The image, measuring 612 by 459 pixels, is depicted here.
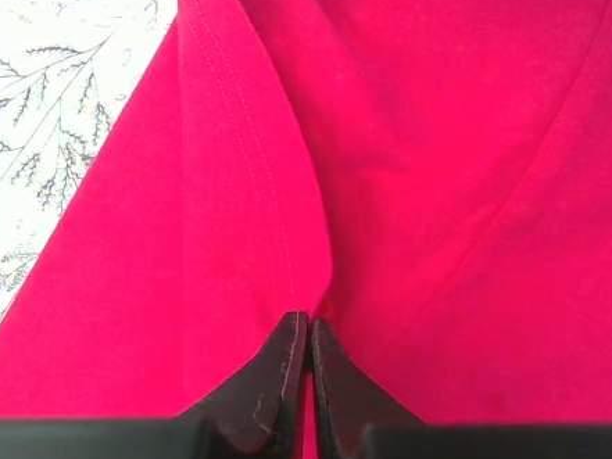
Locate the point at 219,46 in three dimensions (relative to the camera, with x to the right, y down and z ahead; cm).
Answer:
(-2.9, -6.1, 18.6)

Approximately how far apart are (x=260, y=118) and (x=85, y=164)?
0.084 metres

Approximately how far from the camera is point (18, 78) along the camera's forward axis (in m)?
0.231

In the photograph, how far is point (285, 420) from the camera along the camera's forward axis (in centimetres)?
7.7

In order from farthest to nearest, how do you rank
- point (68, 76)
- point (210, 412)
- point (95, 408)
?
1. point (68, 76)
2. point (95, 408)
3. point (210, 412)

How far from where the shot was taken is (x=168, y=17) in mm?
213

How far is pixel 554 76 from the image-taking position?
0.164 m

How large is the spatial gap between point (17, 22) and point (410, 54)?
0.168m

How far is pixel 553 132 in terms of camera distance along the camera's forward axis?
0.533 ft

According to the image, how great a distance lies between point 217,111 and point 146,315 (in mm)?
78

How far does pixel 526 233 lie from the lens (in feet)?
0.534

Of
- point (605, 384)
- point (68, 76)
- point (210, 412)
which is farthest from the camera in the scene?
point (68, 76)

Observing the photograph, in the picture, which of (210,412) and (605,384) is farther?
(605,384)

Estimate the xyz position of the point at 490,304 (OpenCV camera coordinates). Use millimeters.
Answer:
(57, 23, 165)

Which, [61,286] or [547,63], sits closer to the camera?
[547,63]

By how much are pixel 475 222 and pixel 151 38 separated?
0.141 meters

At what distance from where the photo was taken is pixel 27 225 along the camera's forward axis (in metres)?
0.225

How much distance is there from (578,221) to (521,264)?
20mm

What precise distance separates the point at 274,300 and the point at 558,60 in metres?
0.114

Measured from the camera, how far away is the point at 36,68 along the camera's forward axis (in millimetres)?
229

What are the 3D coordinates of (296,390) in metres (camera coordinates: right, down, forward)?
(-0.002, 0.028, 0.093)

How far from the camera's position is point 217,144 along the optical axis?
187mm

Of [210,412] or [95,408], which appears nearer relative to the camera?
[210,412]
